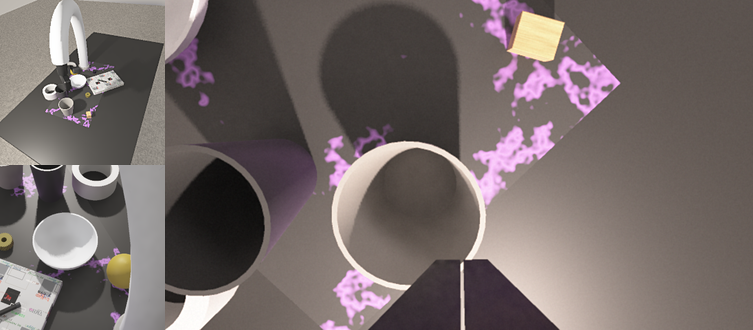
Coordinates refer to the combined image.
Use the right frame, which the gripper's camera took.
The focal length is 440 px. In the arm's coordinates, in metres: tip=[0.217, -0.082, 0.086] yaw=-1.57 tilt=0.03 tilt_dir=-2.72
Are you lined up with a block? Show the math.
Block: pixel (535, 36)
Going straight down, the gripper lands at: (458, 170)
Gap right in the picture ≈ 0.052 m
Gap up in the picture ≈ 0.086 m
Picture right, in the arm's axes = (cos(yaw), sin(yaw)) = (cos(-1.57), sin(-1.57)) = (0.001, -1.000)
Picture up, in the arm's axes = (-sin(yaw), cos(yaw)) = (1.000, 0.001)
Move = gap right × picture right + gap up × picture up = 0.052 × (0.001, -1.000) + 0.086 × (1.000, 0.001) = (0.086, -0.052) m
New position = tip + move = (0.217, -0.082) + (0.086, -0.052) = (0.303, -0.134) m
Distance to move = √(0.086² + (-0.052)²) = 0.100 m
Lined up (within 0.02 m)? 0.100 ≥ 0.02, so no
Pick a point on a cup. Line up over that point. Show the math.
Cup: pixel (407, 212)
Going straight down, the gripper lands at: (458, 170)
Gap right in the picture ≈ -0.038 m
Gap up in the picture ≈ -0.040 m
Picture right, in the arm's axes = (cos(yaw), sin(yaw)) = (cos(-1.57), sin(-1.57)) = (0.001, -1.000)
Picture up, in the arm's axes = (-sin(yaw), cos(yaw)) = (1.000, 0.001)
Move = gap right × picture right + gap up × picture up = -0.038 × (0.001, -1.000) + (-0.040) × (1.000, 0.001) = (-0.040, 0.038) m
New position = tip + move = (0.217, -0.082) + (-0.040, 0.038) = (0.177, -0.044) m
Distance to move = √((-0.040)² + 0.038²) = 0.055 m
Lined up before the move (within 0.02 m)? 0.055 ≥ 0.02, so no
